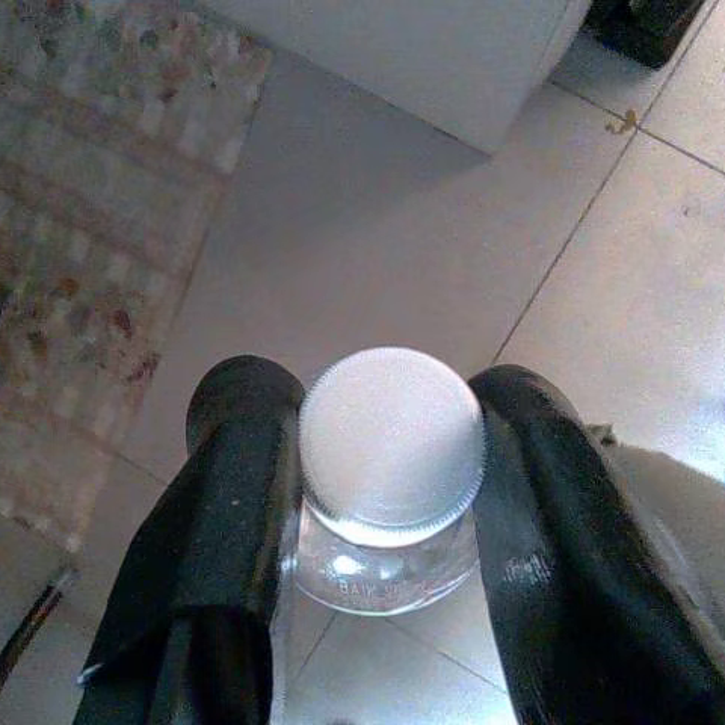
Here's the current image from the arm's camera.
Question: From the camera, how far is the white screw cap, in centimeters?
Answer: roughly 8.8 centimeters

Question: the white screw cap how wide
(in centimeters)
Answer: roughly 2.7 centimeters

